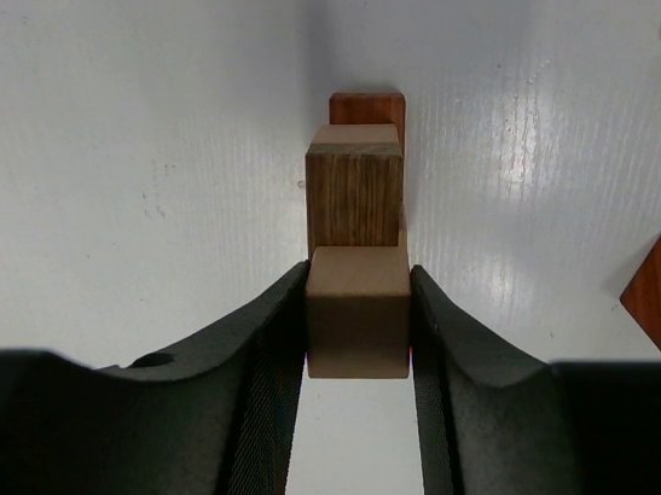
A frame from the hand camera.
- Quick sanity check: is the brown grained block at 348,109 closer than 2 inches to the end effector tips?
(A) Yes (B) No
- B
